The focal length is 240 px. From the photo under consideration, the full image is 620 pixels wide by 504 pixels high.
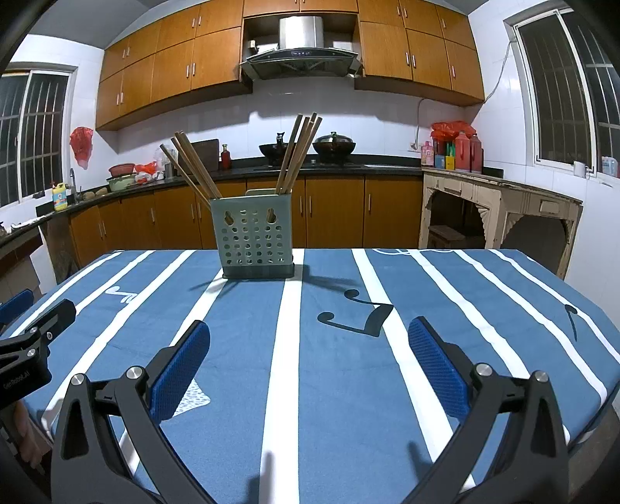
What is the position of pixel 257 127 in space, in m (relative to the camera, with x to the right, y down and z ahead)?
(-0.445, -1.067, 1.829)

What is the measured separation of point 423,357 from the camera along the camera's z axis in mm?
91

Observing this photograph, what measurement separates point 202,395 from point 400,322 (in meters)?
0.248

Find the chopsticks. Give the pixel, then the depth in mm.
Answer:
(298, 153), 317 mm

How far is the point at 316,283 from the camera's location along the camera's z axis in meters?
0.394

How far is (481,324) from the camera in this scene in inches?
10.15

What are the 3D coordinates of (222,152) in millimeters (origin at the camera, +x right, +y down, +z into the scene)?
(-754, -865, 1853)

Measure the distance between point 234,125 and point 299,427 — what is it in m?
2.183

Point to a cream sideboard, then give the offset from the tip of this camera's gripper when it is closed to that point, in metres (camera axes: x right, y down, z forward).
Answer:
(499, 209), offset (0.717, -0.198, 0.554)

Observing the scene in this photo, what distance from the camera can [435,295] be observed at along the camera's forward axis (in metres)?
0.341

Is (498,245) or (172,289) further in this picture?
(498,245)

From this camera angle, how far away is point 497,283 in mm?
354

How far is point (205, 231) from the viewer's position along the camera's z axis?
1.581 metres

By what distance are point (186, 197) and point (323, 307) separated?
152.7cm

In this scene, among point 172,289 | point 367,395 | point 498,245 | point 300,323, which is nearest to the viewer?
point 367,395

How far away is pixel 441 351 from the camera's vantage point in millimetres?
77

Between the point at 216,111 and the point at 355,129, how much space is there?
1244 millimetres

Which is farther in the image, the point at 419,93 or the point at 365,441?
the point at 419,93

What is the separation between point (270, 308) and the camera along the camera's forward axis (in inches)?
12.87
